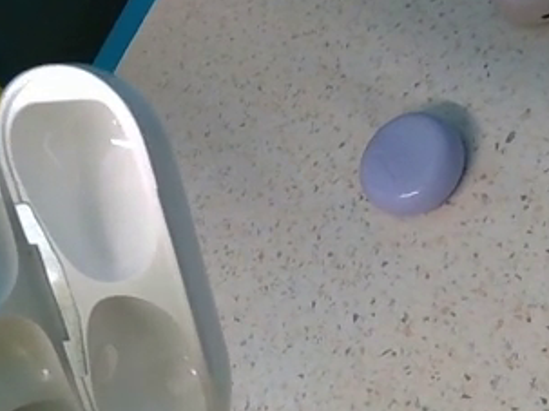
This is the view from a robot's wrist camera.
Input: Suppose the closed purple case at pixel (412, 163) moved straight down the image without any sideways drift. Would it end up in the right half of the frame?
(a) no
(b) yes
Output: b
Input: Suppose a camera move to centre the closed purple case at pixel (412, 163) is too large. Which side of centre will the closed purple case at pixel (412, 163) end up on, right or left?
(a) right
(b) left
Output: b
